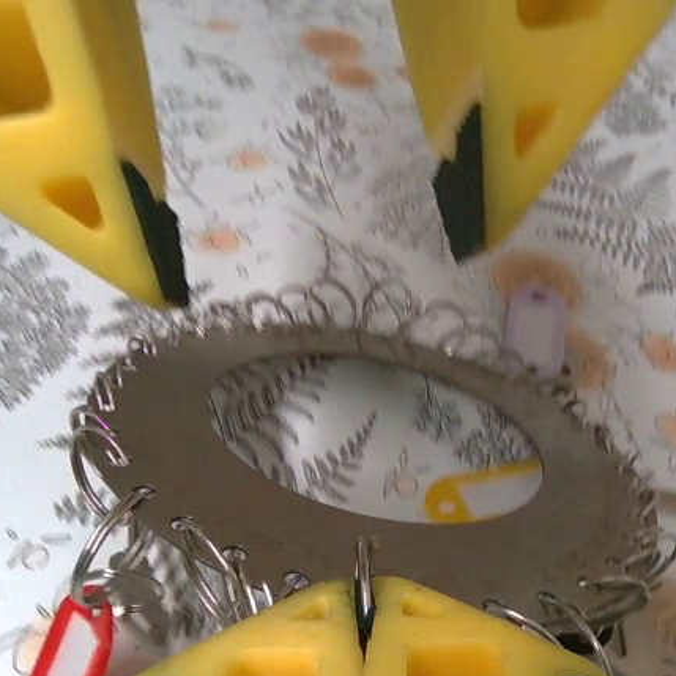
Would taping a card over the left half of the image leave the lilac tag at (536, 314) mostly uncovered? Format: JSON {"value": "yes"}
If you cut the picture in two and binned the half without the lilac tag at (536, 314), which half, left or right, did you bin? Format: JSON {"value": "left"}
